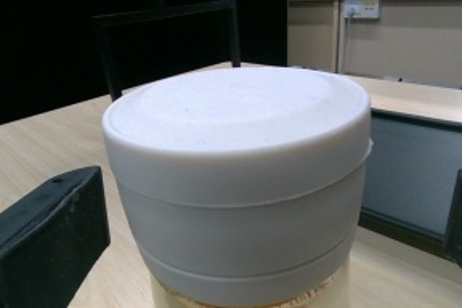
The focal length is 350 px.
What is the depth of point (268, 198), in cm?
6.2
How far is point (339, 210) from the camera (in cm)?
7.2
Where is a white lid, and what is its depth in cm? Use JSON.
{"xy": [228, 137], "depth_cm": 6.1}
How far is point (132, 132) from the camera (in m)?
0.066
